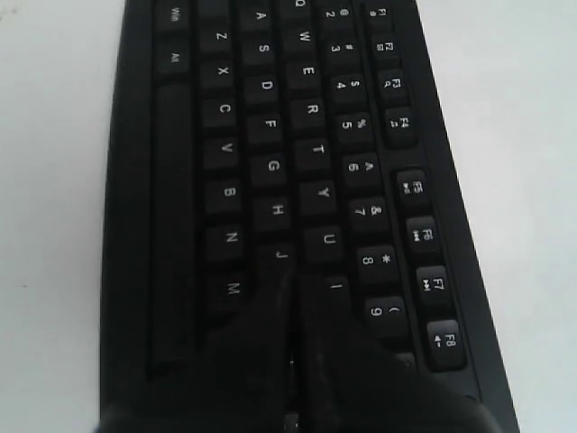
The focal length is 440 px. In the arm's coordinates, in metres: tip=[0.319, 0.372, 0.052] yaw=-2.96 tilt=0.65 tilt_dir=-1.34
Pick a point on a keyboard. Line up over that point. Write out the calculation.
Keyboard: at (271, 135)
Going straight down, the gripper lands at: (293, 326)
Gap right in the picture ≈ -0.009 m
Gap up in the picture ≈ 0.076 m
Picture right, in the arm's axes = (cos(yaw), sin(yaw)) = (cos(-2.96), sin(-2.96)) = (-0.984, -0.181)
Picture up, in the arm's axes = (-sin(yaw), cos(yaw)) = (0.181, -0.984)
Move = gap right × picture right + gap up × picture up = -0.009 × (-0.984, -0.181) + 0.076 × (0.181, -0.984) = (0.023, -0.073) m
Target = tip + move = (0.319, 0.372) + (0.023, -0.073) = (0.342, 0.299) m
Length of the move = √(0.023² + (-0.073)²) = 0.077 m
Already lined up (within 0.02 m)? 0.077 ≥ 0.02, so no
